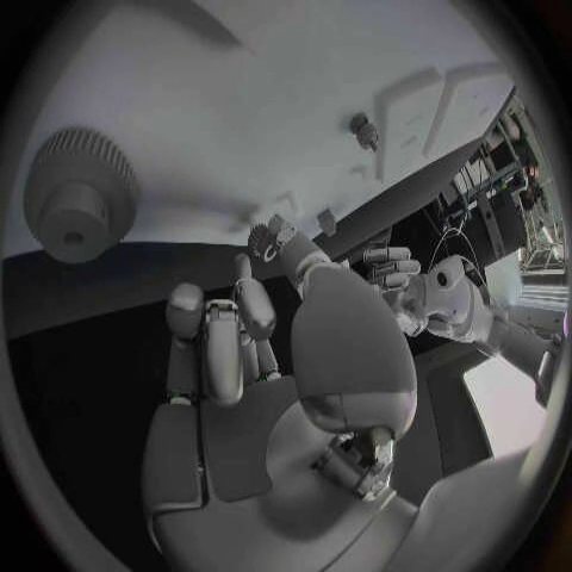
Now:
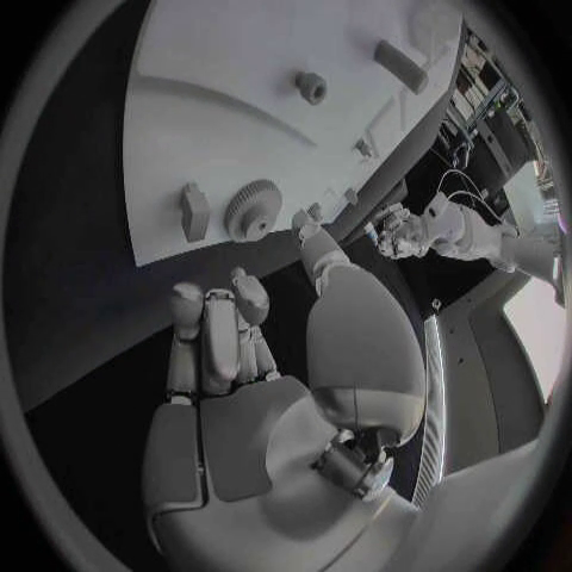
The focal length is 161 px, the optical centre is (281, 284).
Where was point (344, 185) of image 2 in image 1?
[319, 200]
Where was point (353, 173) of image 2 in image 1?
[337, 184]
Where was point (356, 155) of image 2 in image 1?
[348, 149]
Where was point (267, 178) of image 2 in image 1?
[91, 125]
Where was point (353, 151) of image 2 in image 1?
[343, 135]
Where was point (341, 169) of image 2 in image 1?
[314, 163]
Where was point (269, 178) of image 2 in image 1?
[97, 125]
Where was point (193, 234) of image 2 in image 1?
moved
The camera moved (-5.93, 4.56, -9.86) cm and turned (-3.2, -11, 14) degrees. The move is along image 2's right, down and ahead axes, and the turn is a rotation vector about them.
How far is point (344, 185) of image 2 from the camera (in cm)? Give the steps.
Same point in image 1: (319, 200)
Lens distortion: too large to triangulate
Depth ~ 24.3 cm
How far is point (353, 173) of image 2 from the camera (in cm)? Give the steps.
Same point in image 1: (337, 184)
Lens distortion: too large to triangulate
Depth ~ 22.4 cm
